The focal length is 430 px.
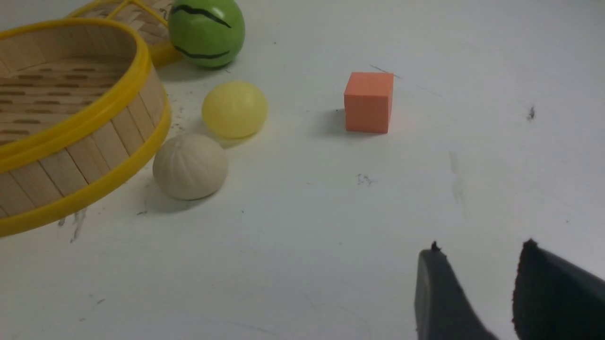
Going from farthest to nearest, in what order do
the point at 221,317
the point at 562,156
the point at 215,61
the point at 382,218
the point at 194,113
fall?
1. the point at 215,61
2. the point at 194,113
3. the point at 562,156
4. the point at 382,218
5. the point at 221,317

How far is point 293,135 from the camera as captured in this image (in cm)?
35.8

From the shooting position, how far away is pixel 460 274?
248mm

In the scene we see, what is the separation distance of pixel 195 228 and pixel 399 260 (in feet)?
0.45

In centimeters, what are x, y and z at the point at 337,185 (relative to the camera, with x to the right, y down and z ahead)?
(1.9, 0.6, 31.0)

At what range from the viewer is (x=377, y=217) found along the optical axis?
0.937 ft

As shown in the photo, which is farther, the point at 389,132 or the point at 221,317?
the point at 389,132

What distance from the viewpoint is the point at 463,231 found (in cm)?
27.0

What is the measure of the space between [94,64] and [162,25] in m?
0.09

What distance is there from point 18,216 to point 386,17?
0.41m

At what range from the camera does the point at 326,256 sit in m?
0.27

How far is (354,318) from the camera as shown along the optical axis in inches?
9.27

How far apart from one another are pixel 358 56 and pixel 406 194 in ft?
0.65

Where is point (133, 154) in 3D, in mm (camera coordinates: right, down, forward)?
(-139, -18, 337)

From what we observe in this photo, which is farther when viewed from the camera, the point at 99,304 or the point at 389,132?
the point at 389,132

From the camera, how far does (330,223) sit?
28.6cm

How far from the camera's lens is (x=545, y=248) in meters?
0.26

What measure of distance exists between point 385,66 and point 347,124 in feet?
0.35

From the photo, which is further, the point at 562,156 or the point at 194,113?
the point at 194,113

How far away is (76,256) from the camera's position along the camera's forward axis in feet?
0.94

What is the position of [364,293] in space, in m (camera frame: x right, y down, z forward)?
(0.030, 0.067, 0.246)

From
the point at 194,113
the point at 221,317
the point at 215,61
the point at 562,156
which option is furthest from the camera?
the point at 215,61

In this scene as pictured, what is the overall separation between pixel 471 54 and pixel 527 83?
6.8cm
